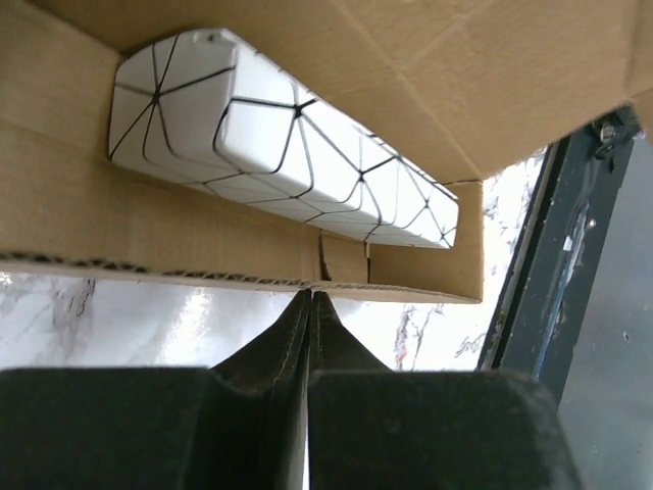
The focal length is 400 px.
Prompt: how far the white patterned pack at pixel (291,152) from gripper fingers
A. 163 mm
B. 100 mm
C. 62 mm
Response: C

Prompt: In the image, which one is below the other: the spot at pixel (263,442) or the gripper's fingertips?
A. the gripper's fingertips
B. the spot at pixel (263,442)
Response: B

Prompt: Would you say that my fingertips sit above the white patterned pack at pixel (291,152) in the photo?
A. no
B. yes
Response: A

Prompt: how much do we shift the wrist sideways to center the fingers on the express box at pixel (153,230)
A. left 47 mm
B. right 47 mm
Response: A

